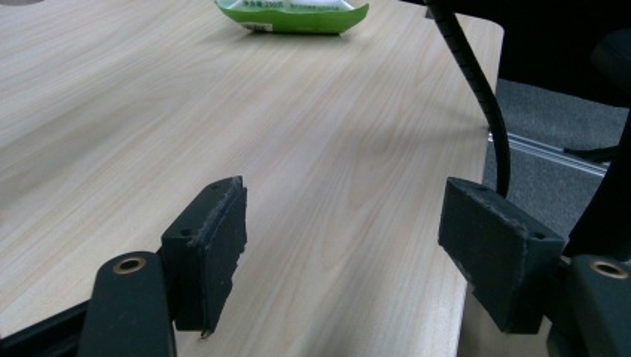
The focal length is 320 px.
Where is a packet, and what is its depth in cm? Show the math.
Position in the image: (295, 17)
Edges: (229, 17), (363, 17)
Size in pixels = 363 - 229 = 134 px
Actual size ≈ 13.3 cm
Distance = focal length × actual size / size in pixels = 320 × 13.3 / 134 = 31.8 cm
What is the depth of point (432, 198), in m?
0.202
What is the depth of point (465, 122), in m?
0.256
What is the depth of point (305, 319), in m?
0.149
